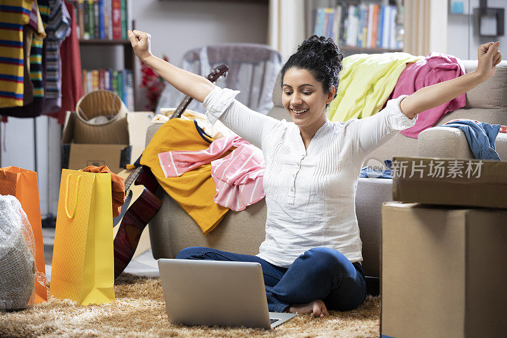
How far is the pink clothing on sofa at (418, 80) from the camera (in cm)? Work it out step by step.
Endpoints: (388, 99), (454, 56)
Real size ≈ 28.6 cm
Size in the image = sqrt((454 - 388)^2 + (99 - 56)^2) = 79 px
Focal length ≈ 1350 px
Distance = focal length * real size / size in the image = 1350 * 28.6 / 79 = 488.7 cm
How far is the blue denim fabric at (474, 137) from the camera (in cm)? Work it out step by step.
Endpoints: (438, 126), (500, 131)
Real size ≈ 18.8 cm
Size in the image = sqrt((500 - 438)^2 + (131 - 126)^2) = 62 px
Distance = focal length * real size / size in the image = 1350 * 18.8 / 62 = 409.4 cm
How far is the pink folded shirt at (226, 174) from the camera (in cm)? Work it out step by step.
Endpoints: (160, 168), (265, 168)
Real size ≈ 35.5 cm
Size in the image = 265 - 160 = 105 px
Distance = focal length * real size / size in the image = 1350 * 35.5 / 105 = 456.4 cm
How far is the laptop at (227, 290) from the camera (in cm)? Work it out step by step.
Endpoints: (166, 309), (296, 315)
Real size ≈ 37.3 cm
Size in the image = sqrt((296 - 166)^2 + (315 - 309)^2) = 130 px
Distance = focal length * real size / size in the image = 1350 * 37.3 / 130 = 387.3 cm
